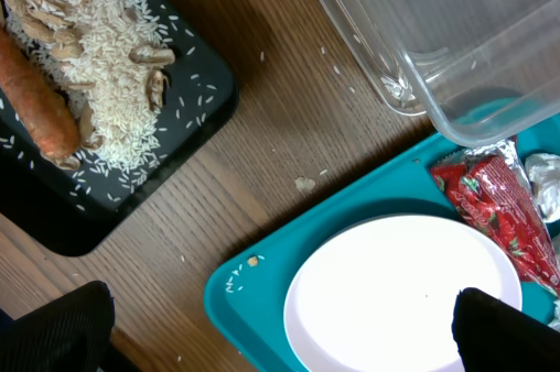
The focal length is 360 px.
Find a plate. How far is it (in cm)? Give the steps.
Location: (377, 284)
Endpoints: (288, 293), (520, 293)
Size in the image = 520 − 288 = 232 px
Actual size ≈ 18.0 cm
Distance = focal length × actual size / size in the image = 360 × 18.0 / 232 = 27.9 cm
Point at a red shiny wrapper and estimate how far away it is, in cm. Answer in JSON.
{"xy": [483, 185], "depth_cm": 23.6}
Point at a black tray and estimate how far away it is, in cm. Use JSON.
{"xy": [24, 190], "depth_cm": 26.7}
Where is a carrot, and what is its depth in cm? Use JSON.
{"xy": [36, 102], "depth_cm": 22.5}
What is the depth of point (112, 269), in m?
0.31
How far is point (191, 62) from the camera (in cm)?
24.0
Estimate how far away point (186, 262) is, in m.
0.30
